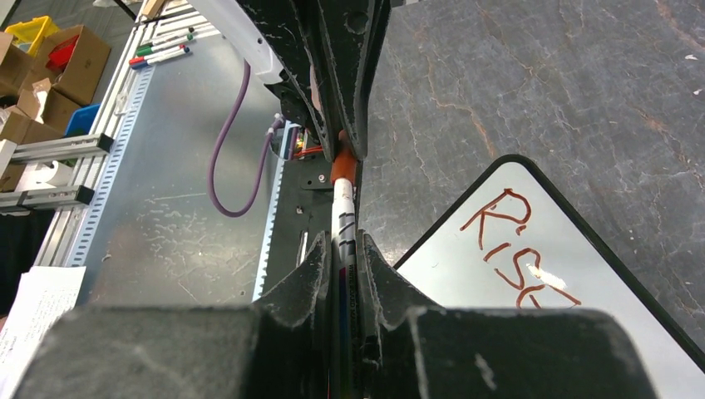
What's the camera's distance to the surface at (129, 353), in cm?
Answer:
3.1 centimeters
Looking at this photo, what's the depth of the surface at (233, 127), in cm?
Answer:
59.4 centimeters
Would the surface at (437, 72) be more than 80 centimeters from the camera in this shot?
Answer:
no
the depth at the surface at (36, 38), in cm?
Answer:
226.8 centimeters
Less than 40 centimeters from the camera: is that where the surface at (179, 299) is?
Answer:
no
